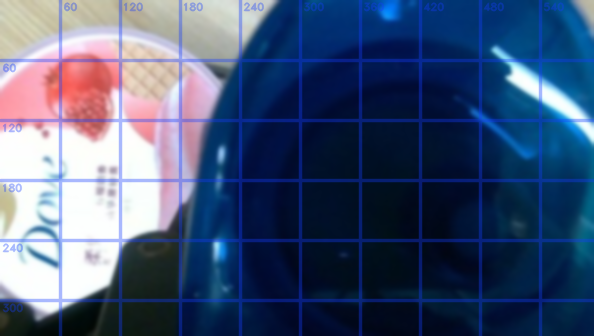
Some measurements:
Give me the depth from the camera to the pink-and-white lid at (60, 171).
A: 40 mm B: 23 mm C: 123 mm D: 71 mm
C
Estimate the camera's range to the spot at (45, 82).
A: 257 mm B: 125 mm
B
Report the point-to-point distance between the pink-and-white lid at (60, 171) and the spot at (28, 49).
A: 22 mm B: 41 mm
B
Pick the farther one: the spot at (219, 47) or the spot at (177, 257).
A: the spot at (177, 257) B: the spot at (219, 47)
B
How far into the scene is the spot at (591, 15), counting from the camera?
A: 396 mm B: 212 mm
B
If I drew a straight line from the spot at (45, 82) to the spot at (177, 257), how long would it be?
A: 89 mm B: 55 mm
A
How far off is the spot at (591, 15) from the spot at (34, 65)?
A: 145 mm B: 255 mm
B
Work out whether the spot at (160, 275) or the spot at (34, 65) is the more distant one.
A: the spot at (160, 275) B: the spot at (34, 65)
B
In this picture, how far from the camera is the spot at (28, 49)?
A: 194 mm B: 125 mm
B
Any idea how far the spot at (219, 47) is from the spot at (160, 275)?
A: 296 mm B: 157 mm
B
